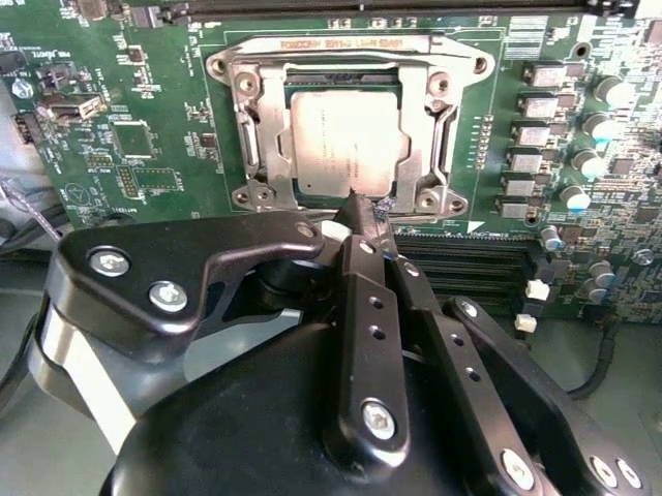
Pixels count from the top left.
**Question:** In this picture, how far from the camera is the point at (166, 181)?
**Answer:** Maybe 187 mm.

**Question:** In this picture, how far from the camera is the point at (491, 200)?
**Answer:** Maybe 170 mm.

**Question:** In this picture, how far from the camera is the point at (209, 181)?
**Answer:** Maybe 184 mm.

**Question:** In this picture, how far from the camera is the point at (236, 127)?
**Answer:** Maybe 167 mm.

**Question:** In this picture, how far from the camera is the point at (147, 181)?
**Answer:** Maybe 188 mm.

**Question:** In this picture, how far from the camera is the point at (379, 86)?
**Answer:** Maybe 144 mm.

